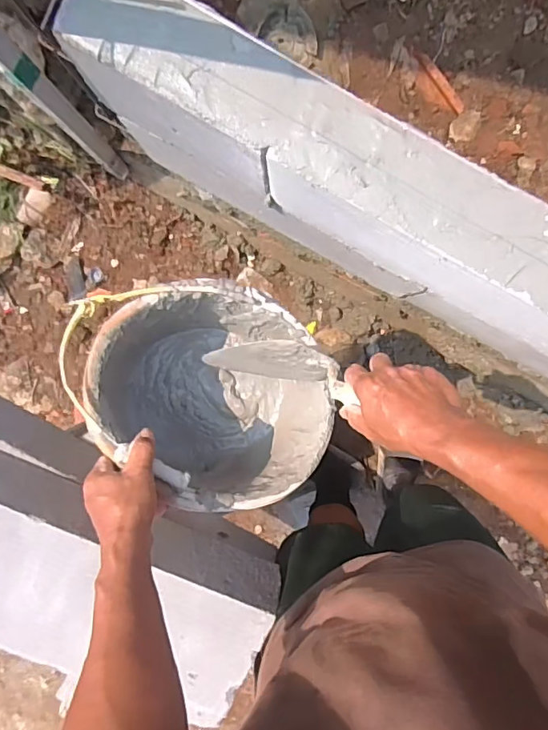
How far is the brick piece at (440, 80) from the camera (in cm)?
92.6
